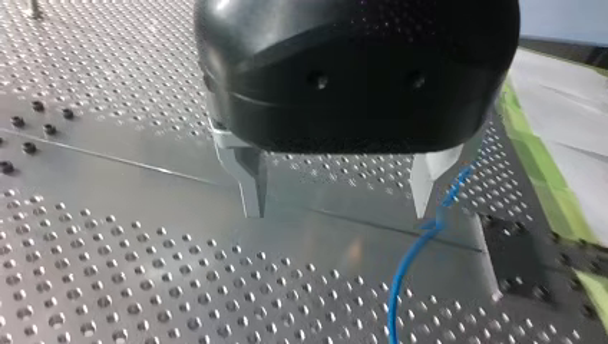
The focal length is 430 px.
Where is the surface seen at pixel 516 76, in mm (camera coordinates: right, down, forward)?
(382, -200, 803)

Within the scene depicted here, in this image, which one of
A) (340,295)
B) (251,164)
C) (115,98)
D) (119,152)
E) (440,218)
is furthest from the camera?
(115,98)

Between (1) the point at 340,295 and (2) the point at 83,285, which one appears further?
(1) the point at 340,295

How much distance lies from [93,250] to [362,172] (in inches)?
10.38

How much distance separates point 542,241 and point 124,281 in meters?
0.385

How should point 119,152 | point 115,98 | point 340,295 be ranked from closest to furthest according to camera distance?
1. point 340,295
2. point 119,152
3. point 115,98

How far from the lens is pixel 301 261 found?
0.348 metres

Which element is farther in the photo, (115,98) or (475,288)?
(115,98)

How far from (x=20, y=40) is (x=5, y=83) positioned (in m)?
0.104

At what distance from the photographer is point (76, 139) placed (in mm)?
403

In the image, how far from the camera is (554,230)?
455 mm

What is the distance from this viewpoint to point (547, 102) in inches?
29.09

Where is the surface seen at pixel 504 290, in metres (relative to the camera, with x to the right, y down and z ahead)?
(0.163, 0.088, 0.366)

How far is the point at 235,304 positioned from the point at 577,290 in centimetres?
30.5

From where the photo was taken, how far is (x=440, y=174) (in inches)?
6.03

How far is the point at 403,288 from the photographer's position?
35.0 centimetres

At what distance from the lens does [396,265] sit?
367 millimetres

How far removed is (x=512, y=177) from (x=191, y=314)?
1.327ft

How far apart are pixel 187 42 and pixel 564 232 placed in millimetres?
528

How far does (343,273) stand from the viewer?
13.74 inches

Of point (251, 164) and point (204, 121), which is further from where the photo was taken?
point (204, 121)

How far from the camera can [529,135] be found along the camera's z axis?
61.8 centimetres

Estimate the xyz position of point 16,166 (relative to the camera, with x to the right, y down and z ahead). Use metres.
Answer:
(-0.241, -0.015, 0.360)
